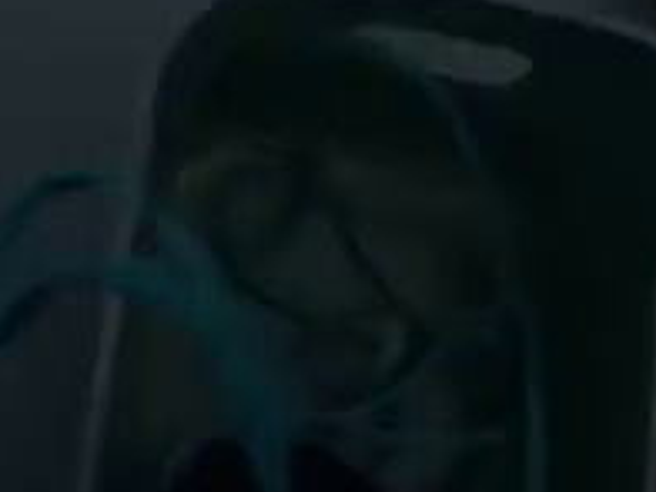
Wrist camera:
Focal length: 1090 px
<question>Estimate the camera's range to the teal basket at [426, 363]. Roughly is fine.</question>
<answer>Around 9in</answer>
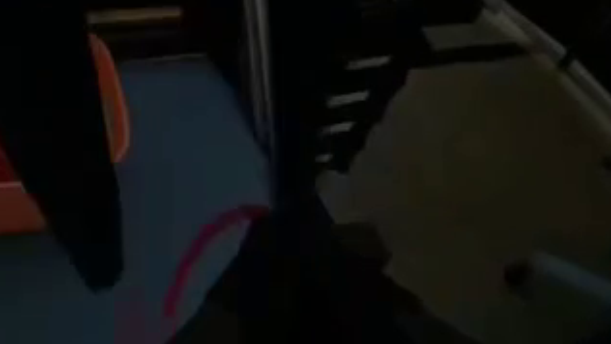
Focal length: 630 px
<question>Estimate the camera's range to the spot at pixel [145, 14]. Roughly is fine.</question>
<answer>Around 17in</answer>
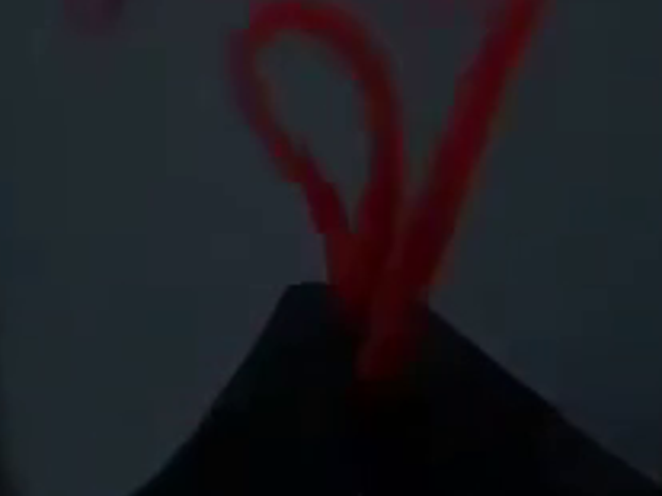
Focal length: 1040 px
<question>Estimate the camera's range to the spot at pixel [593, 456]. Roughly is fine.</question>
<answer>Around 3in</answer>
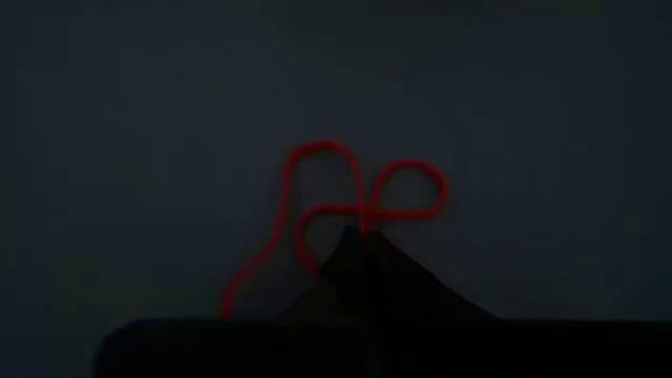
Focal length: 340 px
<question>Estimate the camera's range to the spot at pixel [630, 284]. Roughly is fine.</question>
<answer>Around 5in</answer>
